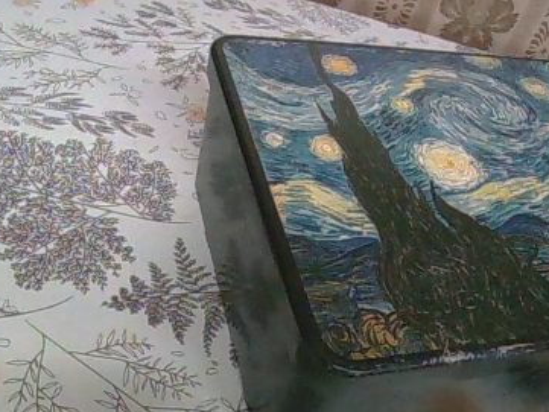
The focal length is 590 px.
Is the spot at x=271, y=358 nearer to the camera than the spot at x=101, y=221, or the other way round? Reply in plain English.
The spot at x=271, y=358, by the look of it.

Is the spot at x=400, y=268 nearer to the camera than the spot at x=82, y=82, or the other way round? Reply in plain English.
The spot at x=400, y=268, by the look of it.

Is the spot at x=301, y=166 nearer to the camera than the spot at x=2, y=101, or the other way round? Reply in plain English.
The spot at x=301, y=166, by the look of it.

